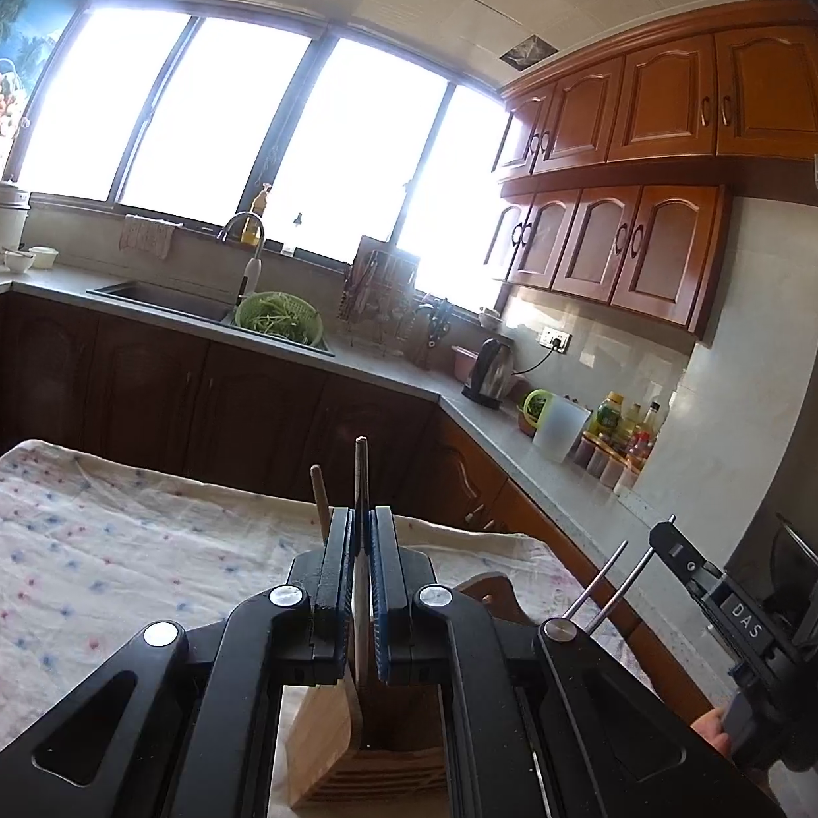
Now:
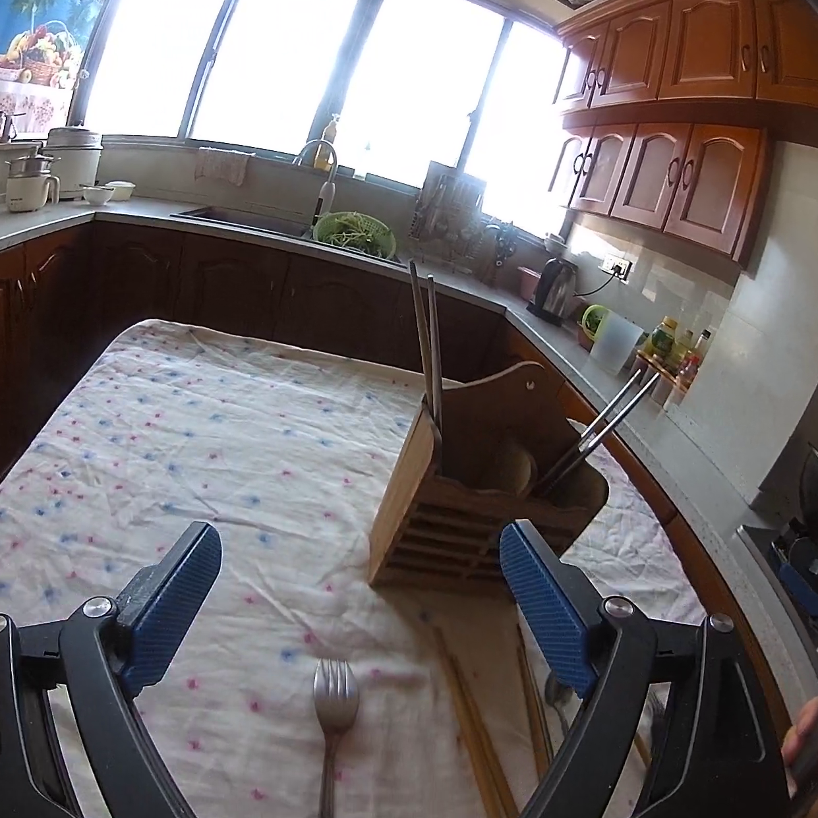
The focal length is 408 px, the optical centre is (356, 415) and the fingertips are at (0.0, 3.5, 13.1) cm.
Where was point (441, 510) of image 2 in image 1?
[367, 771]
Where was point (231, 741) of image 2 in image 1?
out of view
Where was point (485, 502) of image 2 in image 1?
[424, 760]
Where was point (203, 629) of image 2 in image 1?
out of view
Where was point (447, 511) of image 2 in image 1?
[375, 771]
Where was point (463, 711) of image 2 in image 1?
out of view
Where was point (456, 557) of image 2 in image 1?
[393, 790]
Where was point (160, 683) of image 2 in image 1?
out of view
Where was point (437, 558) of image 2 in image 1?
[369, 793]
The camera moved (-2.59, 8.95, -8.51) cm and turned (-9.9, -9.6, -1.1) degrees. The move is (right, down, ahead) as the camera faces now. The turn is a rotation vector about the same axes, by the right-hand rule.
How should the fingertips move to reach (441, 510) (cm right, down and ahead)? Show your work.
Same point in image 1: (367, 771)
Lens distortion: too large to triangulate
Depth ≈ 25.5 cm
Right of the camera ≈ 5.5 cm
Down from the camera ≈ 6.1 cm
Offset = (right, down, depth) - fingertips = (5.5, 6.1, 25.5) - (0.0, 3.5, 13.1) = (5.5, 2.6, 12.4) cm
Is that point where the fingertips would close? no
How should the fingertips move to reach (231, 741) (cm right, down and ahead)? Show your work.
Same point in image 1: out of view, so can't triangulate
Depth ≈ 16.7 cm
Right of the camera ≈ -7.1 cm
Down from the camera ≈ 18.5 cm
Offset = (right, down, depth) - fingertips = (-7.1, 18.5, 16.7) - (0.0, 3.5, 13.1) = (-7.1, 15.0, 3.6) cm
Is that point where the fingertips would close? no
